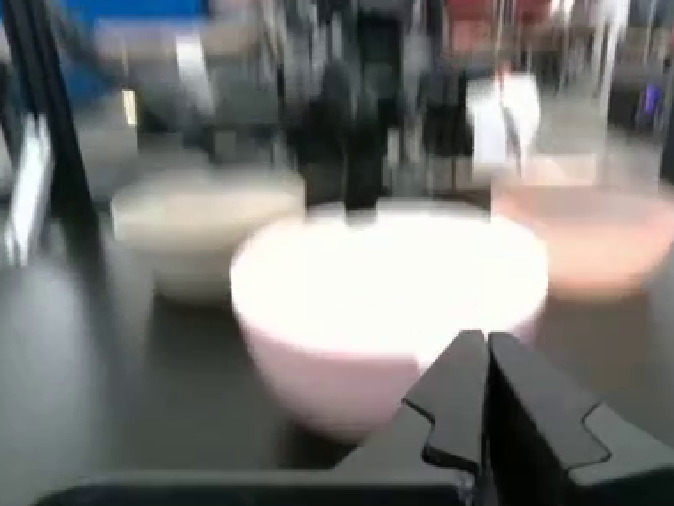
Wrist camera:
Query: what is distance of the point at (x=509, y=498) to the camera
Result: ~80 mm.
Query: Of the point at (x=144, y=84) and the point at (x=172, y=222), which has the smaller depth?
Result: The point at (x=172, y=222).
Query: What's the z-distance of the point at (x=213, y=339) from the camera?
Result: ~497 mm.
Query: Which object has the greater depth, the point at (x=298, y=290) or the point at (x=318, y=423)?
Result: The point at (x=298, y=290).
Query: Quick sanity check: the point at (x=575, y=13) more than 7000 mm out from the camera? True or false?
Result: False.
